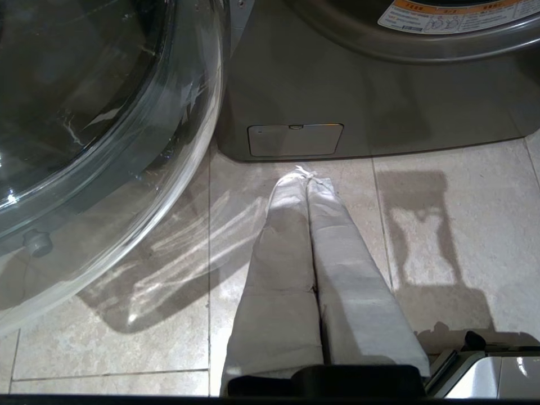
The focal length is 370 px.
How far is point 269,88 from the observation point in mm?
514

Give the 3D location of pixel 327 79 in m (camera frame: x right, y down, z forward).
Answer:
(0.078, -0.168, 0.502)

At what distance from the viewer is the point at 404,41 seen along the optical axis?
47.2 cm

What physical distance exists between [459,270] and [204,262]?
18.55 inches

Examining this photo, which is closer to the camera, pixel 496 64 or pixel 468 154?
pixel 496 64

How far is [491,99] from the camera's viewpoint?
584mm

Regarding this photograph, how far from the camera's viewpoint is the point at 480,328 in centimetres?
63.7

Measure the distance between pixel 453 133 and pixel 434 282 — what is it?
10.95 inches

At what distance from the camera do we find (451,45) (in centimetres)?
48.0

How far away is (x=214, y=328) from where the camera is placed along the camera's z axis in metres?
0.635

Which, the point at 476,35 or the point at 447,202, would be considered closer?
the point at 476,35

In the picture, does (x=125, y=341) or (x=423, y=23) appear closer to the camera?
(x=423, y=23)

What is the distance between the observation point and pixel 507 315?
0.644m

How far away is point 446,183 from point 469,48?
31.2 centimetres

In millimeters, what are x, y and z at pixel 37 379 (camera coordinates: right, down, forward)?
(-389, 297, 605)

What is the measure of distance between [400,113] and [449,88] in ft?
0.263

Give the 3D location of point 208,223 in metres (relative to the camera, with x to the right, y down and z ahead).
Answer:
(-0.117, 0.039, 0.699)

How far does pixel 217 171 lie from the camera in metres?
0.735

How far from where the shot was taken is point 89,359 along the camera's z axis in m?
0.616

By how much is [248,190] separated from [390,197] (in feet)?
0.920

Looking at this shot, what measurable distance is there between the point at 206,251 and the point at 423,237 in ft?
1.353
